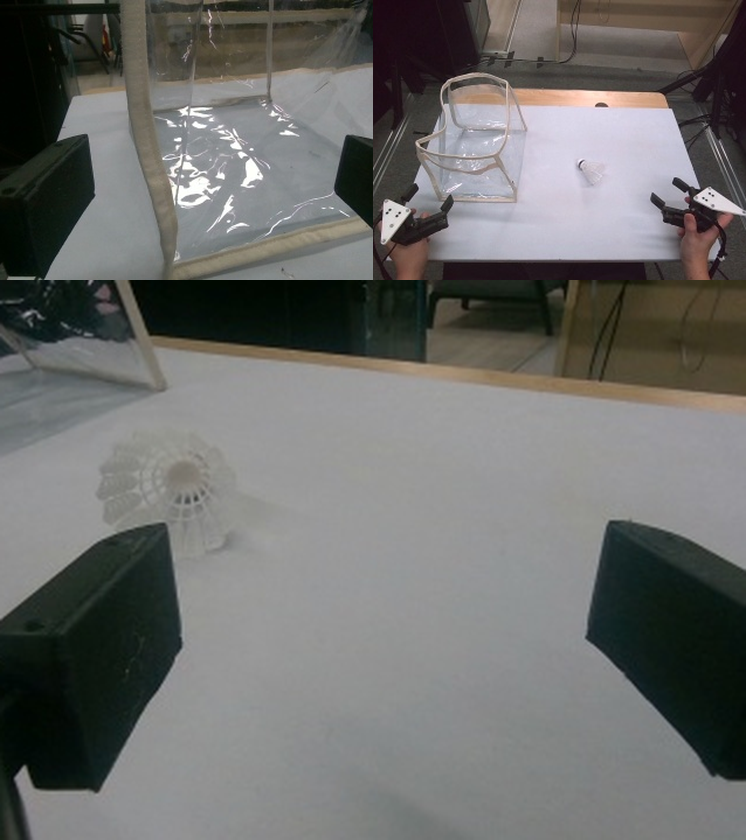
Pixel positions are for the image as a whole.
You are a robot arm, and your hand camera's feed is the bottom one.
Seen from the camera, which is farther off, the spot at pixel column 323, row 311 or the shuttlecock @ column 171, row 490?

the spot at pixel column 323, row 311

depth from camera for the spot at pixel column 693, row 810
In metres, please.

0.141 metres

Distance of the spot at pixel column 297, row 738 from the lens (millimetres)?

165 millimetres

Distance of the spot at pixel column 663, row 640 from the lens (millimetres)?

87 millimetres

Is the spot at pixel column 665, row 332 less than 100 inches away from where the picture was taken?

yes

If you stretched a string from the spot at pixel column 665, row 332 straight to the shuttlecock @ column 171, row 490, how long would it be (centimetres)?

138.1 centimetres

